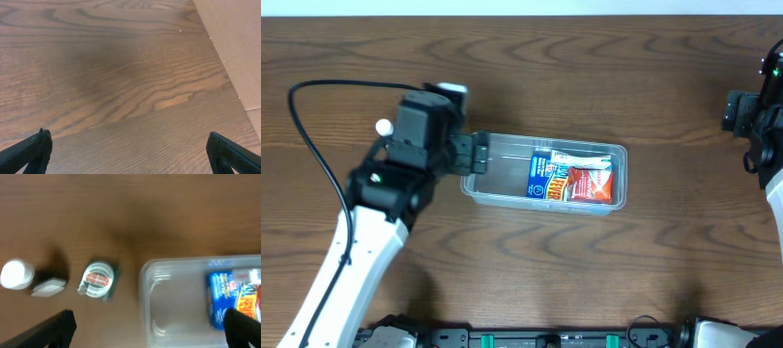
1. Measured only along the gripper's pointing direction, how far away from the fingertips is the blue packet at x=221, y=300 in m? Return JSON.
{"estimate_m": 0.148}
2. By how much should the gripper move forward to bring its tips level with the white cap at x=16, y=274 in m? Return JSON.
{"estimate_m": 0.102}
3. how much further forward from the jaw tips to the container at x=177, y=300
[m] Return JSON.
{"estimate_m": 0.171}
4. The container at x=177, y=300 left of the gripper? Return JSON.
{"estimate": false}
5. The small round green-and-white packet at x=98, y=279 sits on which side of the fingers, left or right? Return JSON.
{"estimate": "left"}
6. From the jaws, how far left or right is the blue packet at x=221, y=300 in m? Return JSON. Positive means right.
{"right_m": 0.133}
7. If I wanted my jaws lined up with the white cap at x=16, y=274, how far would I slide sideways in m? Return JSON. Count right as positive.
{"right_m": -0.167}
